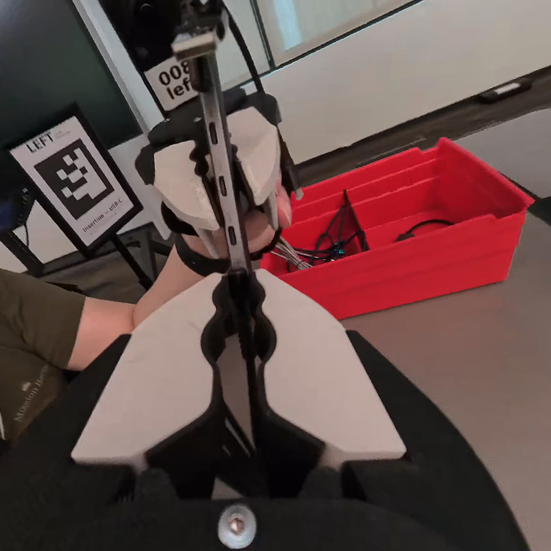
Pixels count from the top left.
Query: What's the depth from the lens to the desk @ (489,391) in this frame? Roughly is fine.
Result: 1 foot
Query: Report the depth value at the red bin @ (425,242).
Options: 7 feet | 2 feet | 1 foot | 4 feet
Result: 1 foot
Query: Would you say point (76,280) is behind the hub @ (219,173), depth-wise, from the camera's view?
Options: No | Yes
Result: Yes
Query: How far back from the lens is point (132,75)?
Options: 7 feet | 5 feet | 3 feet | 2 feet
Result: 7 feet
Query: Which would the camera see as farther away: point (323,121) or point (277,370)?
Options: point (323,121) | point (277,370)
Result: point (323,121)
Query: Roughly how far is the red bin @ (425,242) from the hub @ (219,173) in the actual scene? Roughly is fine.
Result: 1 foot
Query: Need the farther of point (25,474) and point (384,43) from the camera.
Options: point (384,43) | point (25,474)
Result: point (384,43)
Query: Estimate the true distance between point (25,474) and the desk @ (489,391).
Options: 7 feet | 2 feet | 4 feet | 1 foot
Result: 1 foot
